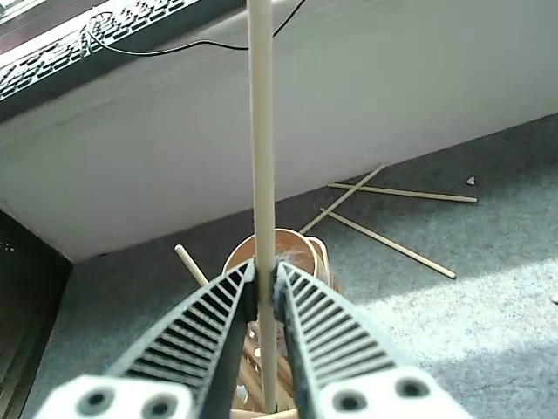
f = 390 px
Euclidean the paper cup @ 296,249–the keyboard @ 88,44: 0.288 m
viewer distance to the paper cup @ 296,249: 0.304 m
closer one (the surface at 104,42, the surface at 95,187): the surface at 104,42
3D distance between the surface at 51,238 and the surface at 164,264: 0.191 m
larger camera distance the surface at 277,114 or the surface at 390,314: the surface at 277,114
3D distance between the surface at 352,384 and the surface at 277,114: 0.430 m
